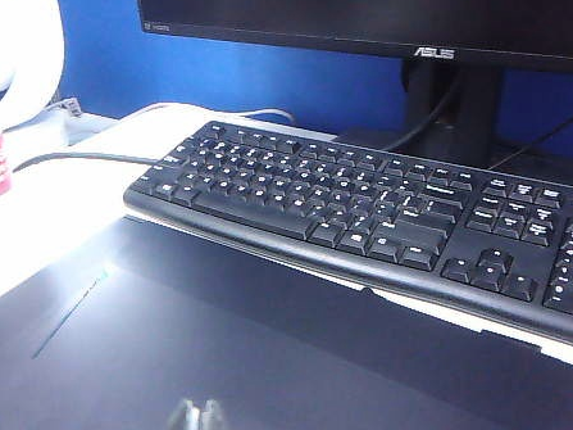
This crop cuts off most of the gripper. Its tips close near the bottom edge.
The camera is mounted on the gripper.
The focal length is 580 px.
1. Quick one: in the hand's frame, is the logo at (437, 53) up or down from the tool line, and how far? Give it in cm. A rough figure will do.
7 cm down.
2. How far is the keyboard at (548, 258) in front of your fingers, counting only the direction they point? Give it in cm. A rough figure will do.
25 cm.
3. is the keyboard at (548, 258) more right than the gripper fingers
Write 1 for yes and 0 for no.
1
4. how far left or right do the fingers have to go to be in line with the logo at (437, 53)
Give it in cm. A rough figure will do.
14 cm right.
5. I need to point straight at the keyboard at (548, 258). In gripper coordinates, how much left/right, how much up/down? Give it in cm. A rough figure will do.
20 cm right, then 17 cm down.
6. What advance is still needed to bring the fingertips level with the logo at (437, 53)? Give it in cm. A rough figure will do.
37 cm.
